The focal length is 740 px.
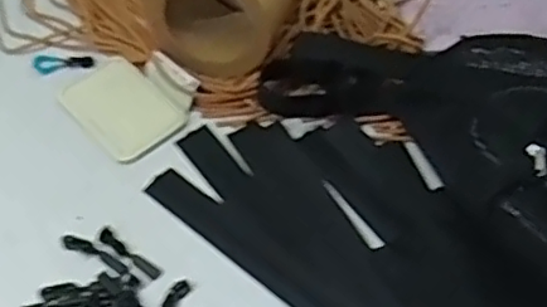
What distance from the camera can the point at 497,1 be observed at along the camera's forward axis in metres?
0.639

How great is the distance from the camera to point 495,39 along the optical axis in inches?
22.00

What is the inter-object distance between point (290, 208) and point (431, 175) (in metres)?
0.106

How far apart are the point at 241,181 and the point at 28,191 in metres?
0.164

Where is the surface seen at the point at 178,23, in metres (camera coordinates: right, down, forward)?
(-0.076, -0.104, 0.595)

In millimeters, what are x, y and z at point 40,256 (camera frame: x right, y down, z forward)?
(-167, 74, 525)

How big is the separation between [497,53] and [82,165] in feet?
1.060

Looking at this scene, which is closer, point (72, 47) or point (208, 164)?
point (208, 164)

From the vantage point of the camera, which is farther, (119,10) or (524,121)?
(119,10)

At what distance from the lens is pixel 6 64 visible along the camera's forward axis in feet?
2.135

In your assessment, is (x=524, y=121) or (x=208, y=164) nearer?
(x=524, y=121)

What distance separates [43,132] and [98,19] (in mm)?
131

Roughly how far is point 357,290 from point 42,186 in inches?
9.93

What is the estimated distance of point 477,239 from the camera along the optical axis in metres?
0.492

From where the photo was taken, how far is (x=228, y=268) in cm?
51.3

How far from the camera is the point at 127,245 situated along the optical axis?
0.528 metres

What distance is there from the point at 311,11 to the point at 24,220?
28.8 centimetres

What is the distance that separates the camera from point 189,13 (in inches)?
23.33

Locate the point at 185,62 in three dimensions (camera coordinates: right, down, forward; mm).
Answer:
(-72, -74, 606)

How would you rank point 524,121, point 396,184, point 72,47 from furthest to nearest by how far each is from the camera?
point 72,47, point 396,184, point 524,121

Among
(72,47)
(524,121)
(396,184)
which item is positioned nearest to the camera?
(524,121)

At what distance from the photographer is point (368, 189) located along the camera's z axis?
1.803ft

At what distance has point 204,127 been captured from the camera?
592mm
